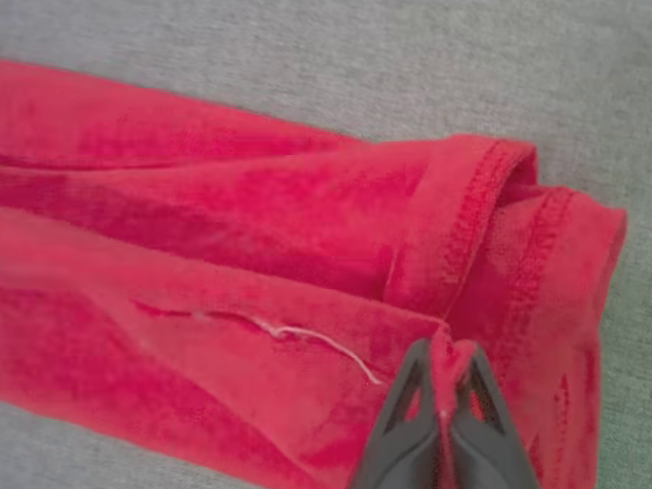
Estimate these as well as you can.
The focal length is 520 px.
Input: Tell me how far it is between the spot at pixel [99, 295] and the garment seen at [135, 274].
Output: About 17mm, straight-line.
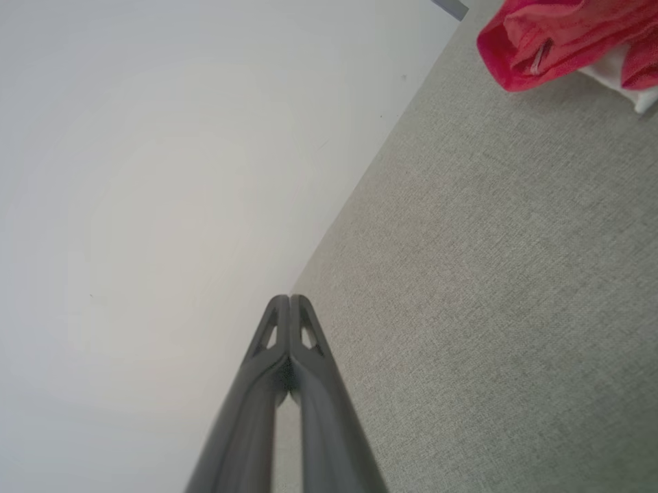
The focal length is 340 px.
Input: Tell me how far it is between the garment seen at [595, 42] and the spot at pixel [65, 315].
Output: About 737mm, straight-line.
